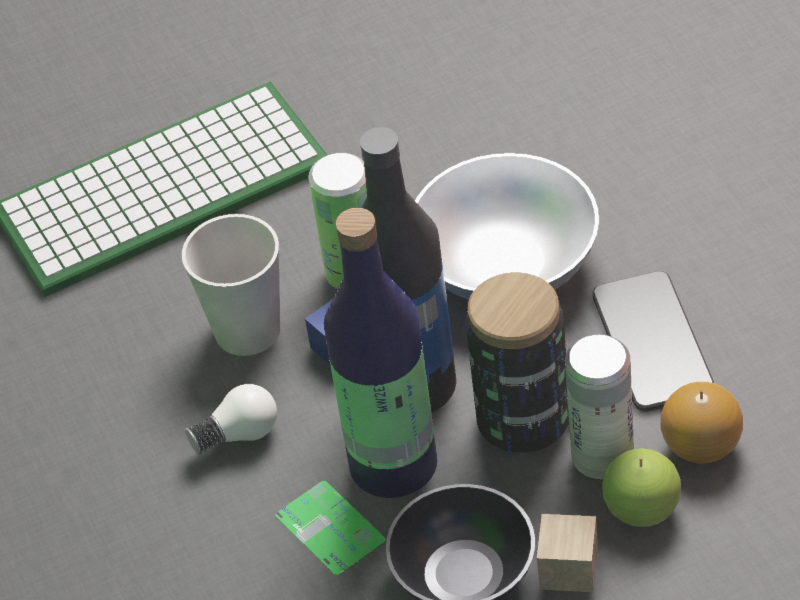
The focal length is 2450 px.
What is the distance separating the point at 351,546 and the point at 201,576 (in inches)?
5.00

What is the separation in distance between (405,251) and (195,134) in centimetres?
44.6

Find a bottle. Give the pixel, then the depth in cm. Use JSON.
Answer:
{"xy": [378, 369], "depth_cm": 194.5}

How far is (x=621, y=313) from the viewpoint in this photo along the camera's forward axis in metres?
2.17

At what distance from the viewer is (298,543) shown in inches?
80.68

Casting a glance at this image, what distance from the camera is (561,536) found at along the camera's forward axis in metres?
1.98

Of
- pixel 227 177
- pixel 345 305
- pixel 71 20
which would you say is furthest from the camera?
pixel 71 20

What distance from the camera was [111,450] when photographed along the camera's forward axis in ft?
7.00

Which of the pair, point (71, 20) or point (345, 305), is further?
point (71, 20)

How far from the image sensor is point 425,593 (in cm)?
199.1

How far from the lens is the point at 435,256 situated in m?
2.01

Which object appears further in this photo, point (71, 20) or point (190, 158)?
point (71, 20)

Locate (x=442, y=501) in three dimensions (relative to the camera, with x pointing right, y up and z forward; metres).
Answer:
(0.035, -0.166, 2.023)

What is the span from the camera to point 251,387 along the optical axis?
2.11 meters

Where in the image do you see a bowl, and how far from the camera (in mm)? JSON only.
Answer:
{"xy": [460, 544], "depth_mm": 2027}

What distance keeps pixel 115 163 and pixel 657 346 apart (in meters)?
0.56

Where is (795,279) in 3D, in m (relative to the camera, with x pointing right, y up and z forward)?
(0.354, 0.018, 2.190)

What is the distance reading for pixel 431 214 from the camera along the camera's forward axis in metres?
2.24

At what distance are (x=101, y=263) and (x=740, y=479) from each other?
2.065 ft
